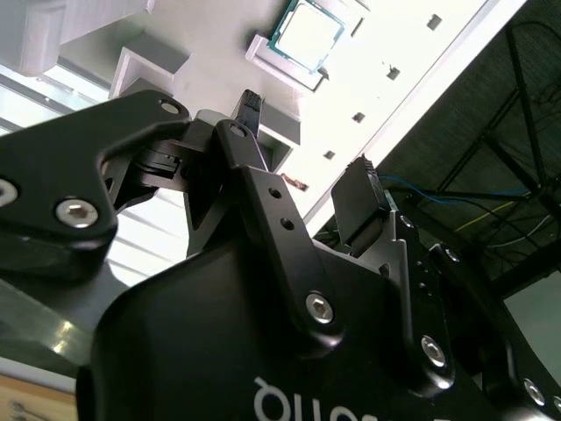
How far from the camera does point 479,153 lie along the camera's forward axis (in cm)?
118.1

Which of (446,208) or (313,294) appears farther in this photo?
(446,208)

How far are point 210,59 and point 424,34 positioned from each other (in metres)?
0.149

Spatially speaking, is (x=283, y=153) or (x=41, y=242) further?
(x=283, y=153)

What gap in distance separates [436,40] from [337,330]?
24.2cm

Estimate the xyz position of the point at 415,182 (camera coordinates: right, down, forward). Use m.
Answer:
(0.505, -0.098, 1.285)

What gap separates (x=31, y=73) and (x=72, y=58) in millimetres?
158

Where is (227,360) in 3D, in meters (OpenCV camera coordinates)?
(-0.009, 0.027, 0.061)

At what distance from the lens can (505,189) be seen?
1259mm

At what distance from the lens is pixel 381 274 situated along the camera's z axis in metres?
0.102

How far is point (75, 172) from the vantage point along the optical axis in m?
0.070

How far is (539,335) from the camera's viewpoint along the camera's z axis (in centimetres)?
106.4

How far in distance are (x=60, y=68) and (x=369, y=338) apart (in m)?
0.292

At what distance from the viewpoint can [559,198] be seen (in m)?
1.252

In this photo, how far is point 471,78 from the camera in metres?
1.050

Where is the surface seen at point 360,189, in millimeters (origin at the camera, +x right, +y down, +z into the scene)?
(34, -8, 143)

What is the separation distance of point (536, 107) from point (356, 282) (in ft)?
4.376

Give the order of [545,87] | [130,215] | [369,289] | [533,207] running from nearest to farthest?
[369,289]
[130,215]
[545,87]
[533,207]

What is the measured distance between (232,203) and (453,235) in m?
1.470

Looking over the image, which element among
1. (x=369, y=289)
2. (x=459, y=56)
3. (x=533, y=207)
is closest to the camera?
(x=369, y=289)

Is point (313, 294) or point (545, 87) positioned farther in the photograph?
point (545, 87)

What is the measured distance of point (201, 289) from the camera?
7.0 cm

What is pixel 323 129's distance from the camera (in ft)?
0.924
